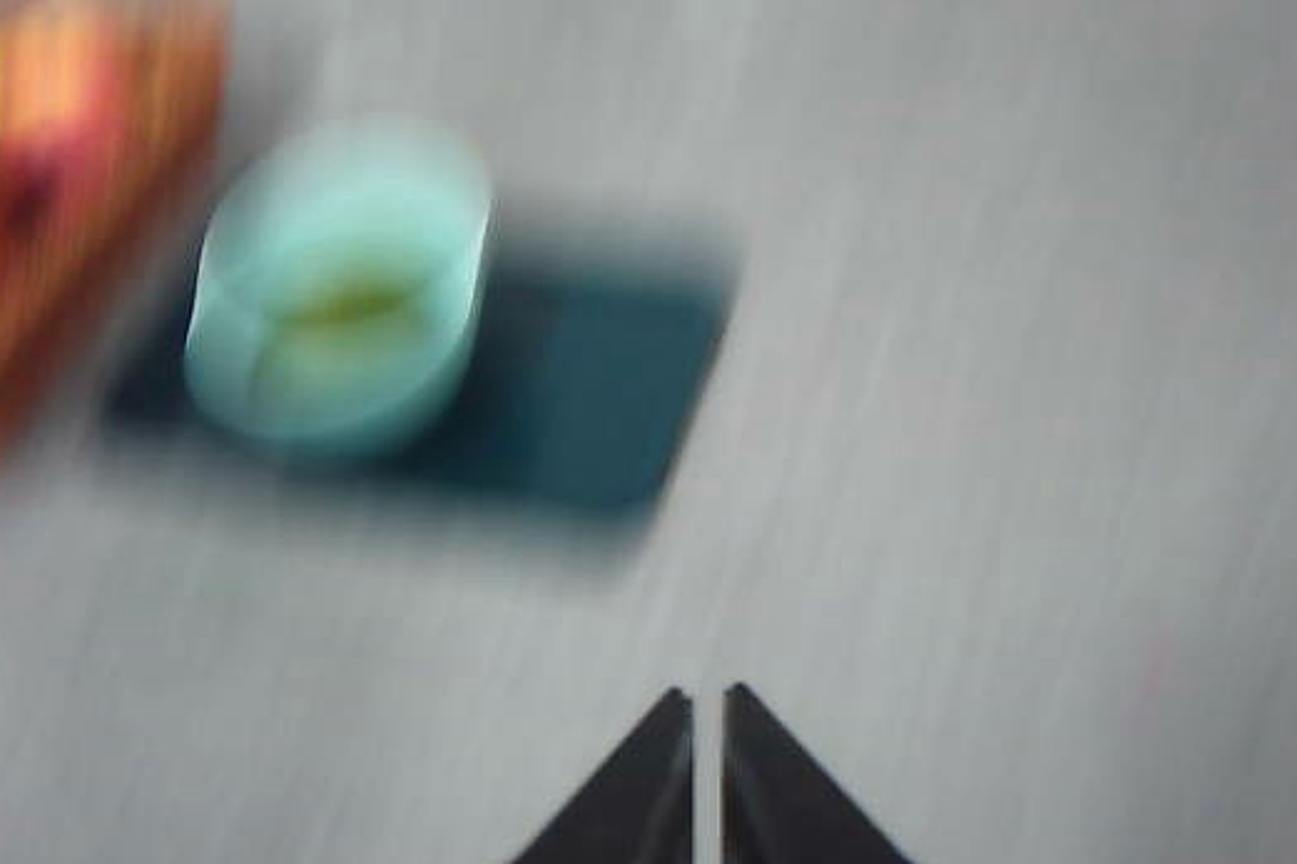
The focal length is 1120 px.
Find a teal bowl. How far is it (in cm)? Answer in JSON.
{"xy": [342, 252], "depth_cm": 48.1}
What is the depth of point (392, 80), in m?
0.67
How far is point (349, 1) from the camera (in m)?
0.72
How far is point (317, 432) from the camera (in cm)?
49.1
